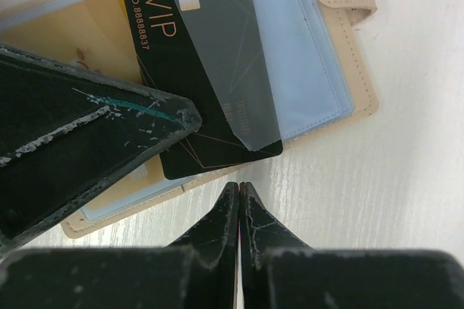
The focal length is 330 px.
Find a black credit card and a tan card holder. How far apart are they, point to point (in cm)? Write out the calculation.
Black credit card: at (190, 10), depth ≈ 14.0 cm
Tan card holder: at (347, 6), depth ≈ 12.8 cm
Difference across the image ≈ 6.2 cm
Depth difference = 14.0 - 12.8 = 1.2 cm
Distance = √(difference across the image² + depth difference²) = √(6.2² + 1.2²) = 6.3 cm
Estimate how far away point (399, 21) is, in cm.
15.9
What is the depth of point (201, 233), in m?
0.088
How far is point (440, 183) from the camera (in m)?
0.166
